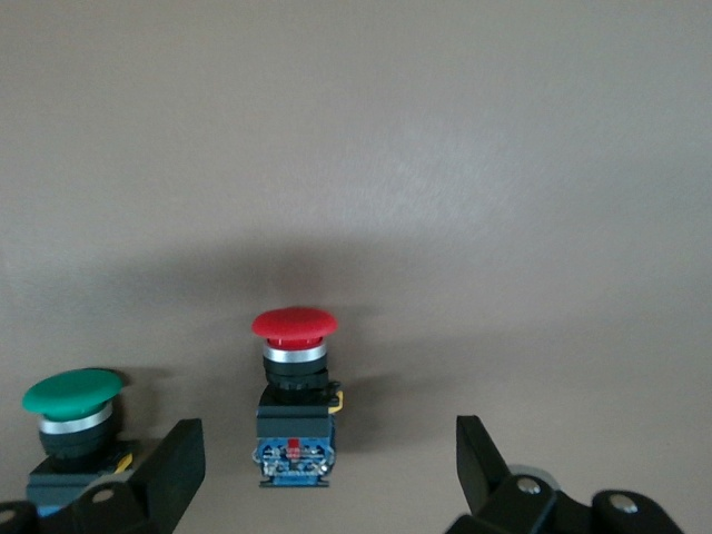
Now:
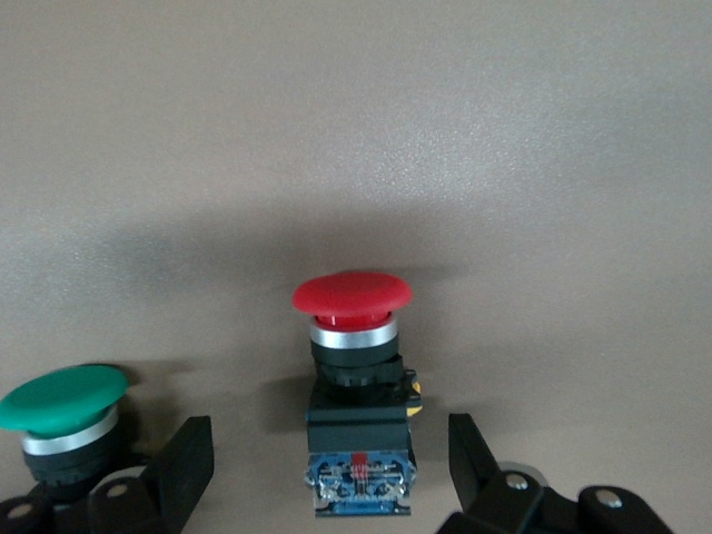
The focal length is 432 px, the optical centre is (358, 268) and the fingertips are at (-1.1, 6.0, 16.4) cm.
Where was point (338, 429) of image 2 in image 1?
[279, 421]
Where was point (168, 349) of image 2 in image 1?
[154, 359]
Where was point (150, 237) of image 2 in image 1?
[146, 273]
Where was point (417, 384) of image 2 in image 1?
[340, 391]
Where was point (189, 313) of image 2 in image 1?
[173, 332]
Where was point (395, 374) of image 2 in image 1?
[322, 382]
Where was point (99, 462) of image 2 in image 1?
[97, 442]
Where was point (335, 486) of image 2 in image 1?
[275, 464]
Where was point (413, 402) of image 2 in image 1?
[333, 402]
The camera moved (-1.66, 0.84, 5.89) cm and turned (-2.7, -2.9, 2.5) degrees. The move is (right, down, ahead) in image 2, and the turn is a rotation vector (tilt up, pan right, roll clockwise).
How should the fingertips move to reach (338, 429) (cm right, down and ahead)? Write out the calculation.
Same point in image 1: (279, 421)
Lens distortion: small
Corrected for the turn = (279, 421) rotated by (2.7, 2.9, -2.5) degrees = (309, 400)
Shift in x = 309 - 338 = -29 px
Pixels from centre = 309 - 358 = -49 px
Depth = (focal length · move right - pixels from centre · move ahead) / shift = (432 · (-1.66) - (-49) · 5.89) / (-29) = (-717.12 - (-288.61)) / (-29) = -428.51 / (-29) = 14.8 cm
Right of the camera = (x - centre x) · depth / focal length = (338 - 358) · 14.8 / 432 = -0.7 cm
Down from the camera = (y - centre y) · depth / focal length = (429 - 268) · 14.8 / 432 = 5.5 cm
Offset = (right, down, depth) - fingertips = (-0.7, 5.5, 14.8) - (-1.1, 6.0, 16.4) = (0.4, -0.5, -1.6) cm
Between the fingers? yes
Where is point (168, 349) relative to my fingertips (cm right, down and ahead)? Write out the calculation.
Same point in image 1: (154, 359)
Lens distortion: small
Corrected for the turn = (154, 359) rotated by (2.7, 2.9, -2.5) degrees = (185, 344)
Shift in x = 185 - 168 = 17 px
Pixels from centre = 185 - 358 = -173 px
Depth = (focal length · move right - pixels from centre · move ahead) / shift = (432 · (-1.66) - (-173) · 5.89) / 17 = (-717.12 - (-1018.97)) / 17 = 301.85 / 17 = 17.8 cm
Right of the camera = (x - centre x) · depth / focal length = (168 - 358) · 17.8 / 432 = -7.8 cm
Down from the camera = (y - centre y) · depth / focal length = (349 - 268) · 17.8 / 432 = 3.3 cm
Offset = (right, down, depth) - fingertips = (-7.8, 3.3, 17.8) - (-1.1, 6.0, 16.4) = (-6.7, -2.7, 1.4) cm
Between the fingers? no
